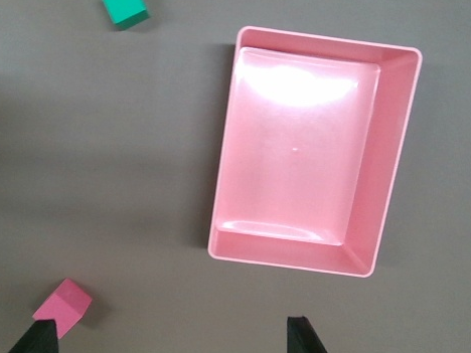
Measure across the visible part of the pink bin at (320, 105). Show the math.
Real size ≈ 25.5 cm
Opposite edges: (224, 140), (396, 164)
Apparent size = √((396 - 224)² + (164 - 140)²) = 174 px
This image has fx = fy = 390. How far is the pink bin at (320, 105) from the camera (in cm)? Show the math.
Depth = focal length × real size / apparent size = 390 × 25.5 / 174 = 57.2 cm
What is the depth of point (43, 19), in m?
0.603
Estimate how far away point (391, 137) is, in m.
0.547
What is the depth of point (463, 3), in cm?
57.5
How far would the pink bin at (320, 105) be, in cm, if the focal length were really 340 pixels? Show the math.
Depth = focal length × real size / apparent size = 340 × 25.5 / 174 = 49.8 cm
